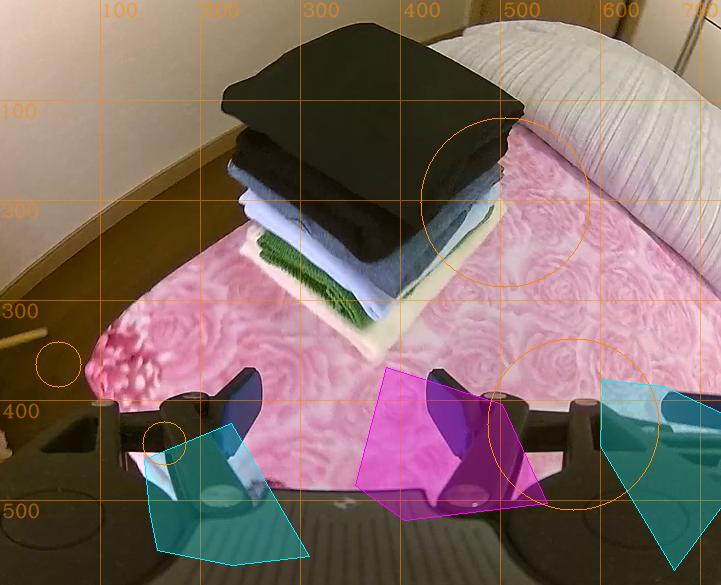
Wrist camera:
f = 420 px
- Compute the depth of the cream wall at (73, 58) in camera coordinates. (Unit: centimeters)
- 77.5 cm
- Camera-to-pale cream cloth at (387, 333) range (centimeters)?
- 44.4 cm
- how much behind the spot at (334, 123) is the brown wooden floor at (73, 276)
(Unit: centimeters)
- 79.8 cm
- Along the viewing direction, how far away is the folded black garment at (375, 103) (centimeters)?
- 35.4 cm
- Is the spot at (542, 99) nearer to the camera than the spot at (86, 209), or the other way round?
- The spot at (542, 99)
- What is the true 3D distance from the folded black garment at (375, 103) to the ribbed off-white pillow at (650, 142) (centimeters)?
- 54.8 cm
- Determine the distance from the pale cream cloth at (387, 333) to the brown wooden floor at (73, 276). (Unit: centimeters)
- 120.1 cm
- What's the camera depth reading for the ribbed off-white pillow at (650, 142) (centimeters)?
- 56.8 cm
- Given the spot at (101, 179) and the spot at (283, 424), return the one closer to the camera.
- The spot at (283, 424)
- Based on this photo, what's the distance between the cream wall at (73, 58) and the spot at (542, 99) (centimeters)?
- 112.7 cm
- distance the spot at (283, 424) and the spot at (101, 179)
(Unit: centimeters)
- 114.9 cm
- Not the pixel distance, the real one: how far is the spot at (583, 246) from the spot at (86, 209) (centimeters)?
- 138.3 cm
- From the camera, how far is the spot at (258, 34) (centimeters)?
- 119.1 cm
